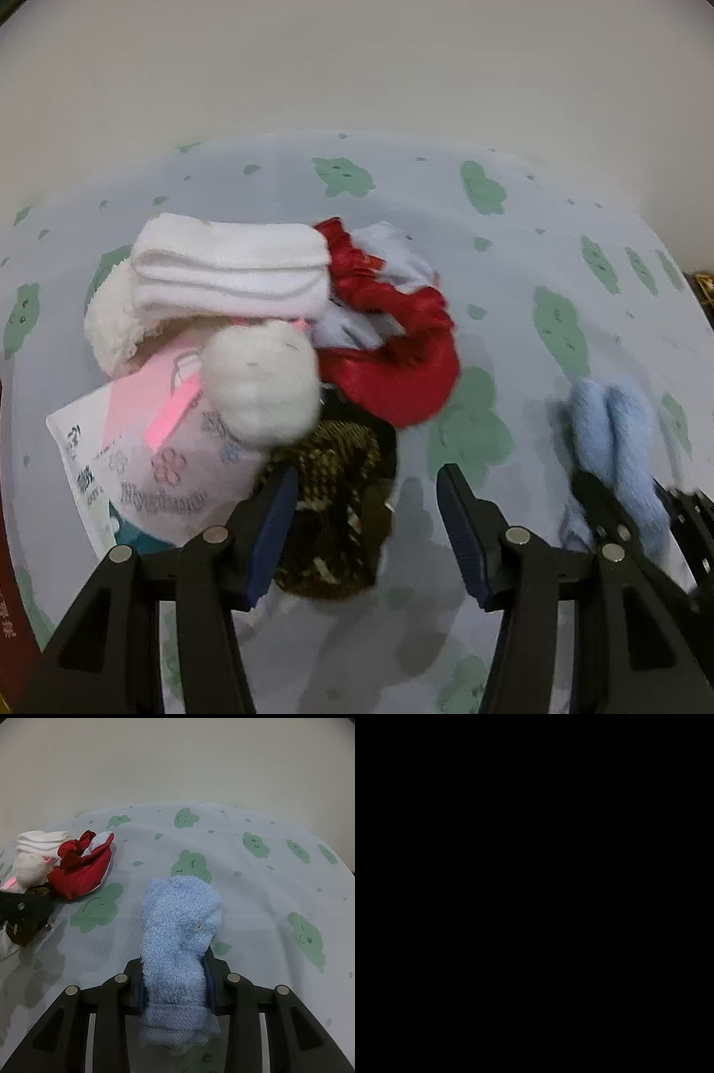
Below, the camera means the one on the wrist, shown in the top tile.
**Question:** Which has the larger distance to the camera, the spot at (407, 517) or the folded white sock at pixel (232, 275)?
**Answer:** the spot at (407, 517)

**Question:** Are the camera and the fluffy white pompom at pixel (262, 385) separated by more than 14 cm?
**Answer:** no

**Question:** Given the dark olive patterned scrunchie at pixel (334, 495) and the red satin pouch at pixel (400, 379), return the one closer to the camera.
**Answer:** the dark olive patterned scrunchie

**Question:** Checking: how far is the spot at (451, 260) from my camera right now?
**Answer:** 18.9 cm

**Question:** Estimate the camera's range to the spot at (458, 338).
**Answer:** 16.6 cm

